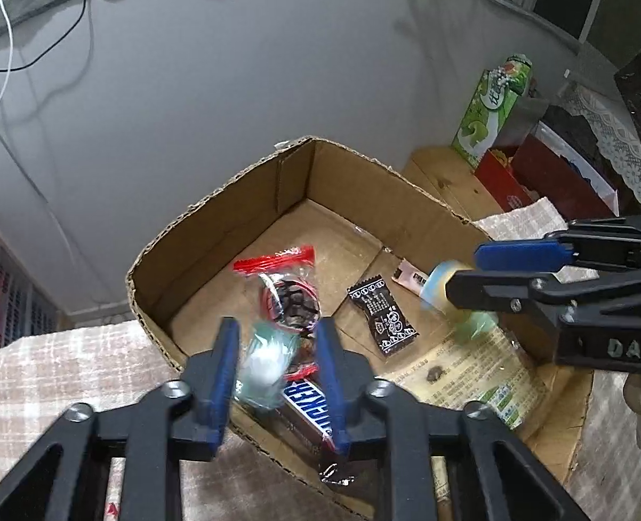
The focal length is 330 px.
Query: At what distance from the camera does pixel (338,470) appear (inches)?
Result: 4.7
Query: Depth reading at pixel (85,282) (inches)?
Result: 25.8
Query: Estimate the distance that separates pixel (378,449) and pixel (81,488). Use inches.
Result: 2.7
